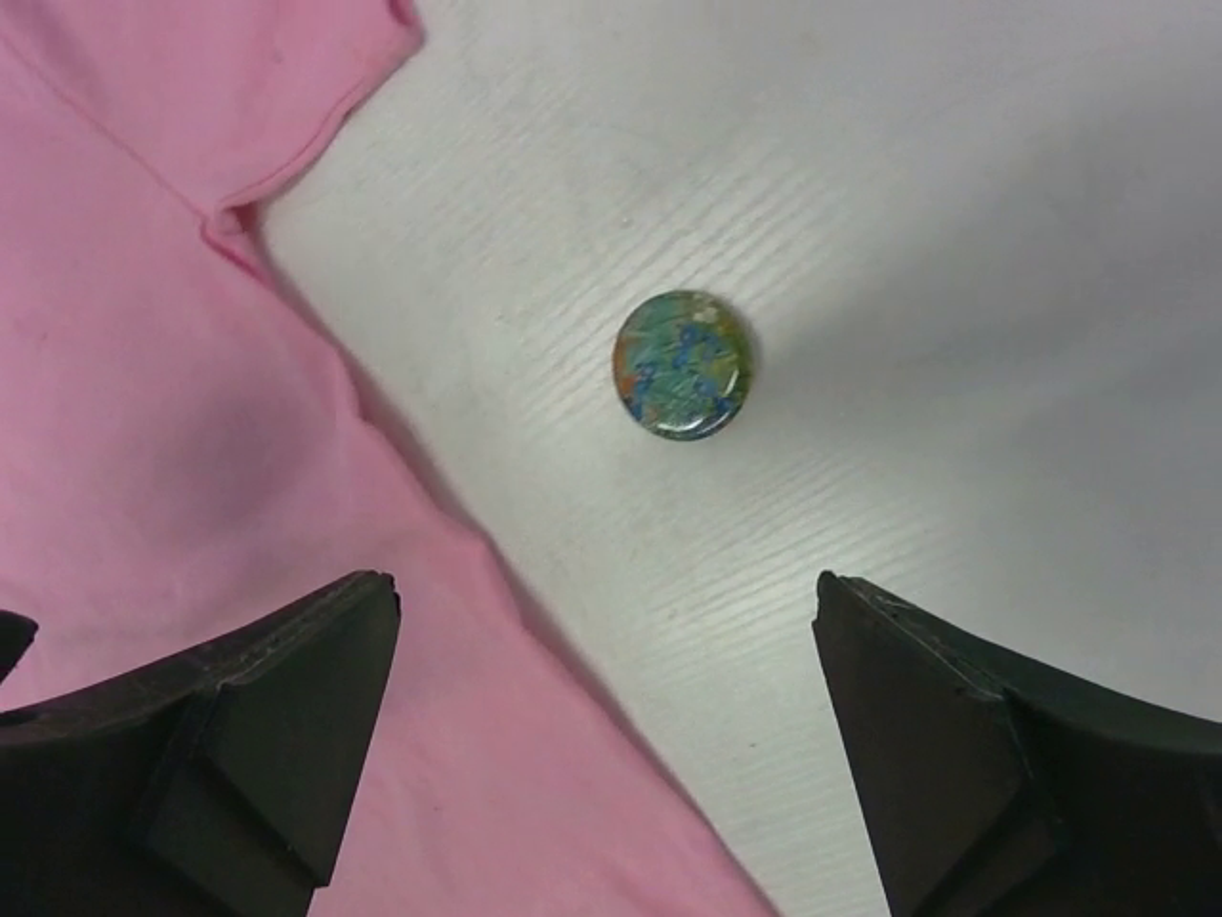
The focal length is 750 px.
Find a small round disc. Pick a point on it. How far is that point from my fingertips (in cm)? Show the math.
Where the fingertips would meet: pixel (592, 550), depth ≈ 14.9 cm
Small round disc: pixel (680, 362), depth ≈ 22.0 cm
Forward = object depth - fingertip depth = 22.0 - 14.9 = 7.1 cm
Right of the fingertips ≈ 2.4 cm
Down from the fingertips ≈ -4.6 cm
Straight-line distance = √(forward² + right² + down²) = √(7.1² + 2.4² + (-4.6)²) = 8.8 cm
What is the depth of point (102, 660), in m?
0.37
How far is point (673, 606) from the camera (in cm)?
24.8
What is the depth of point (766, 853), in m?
0.26
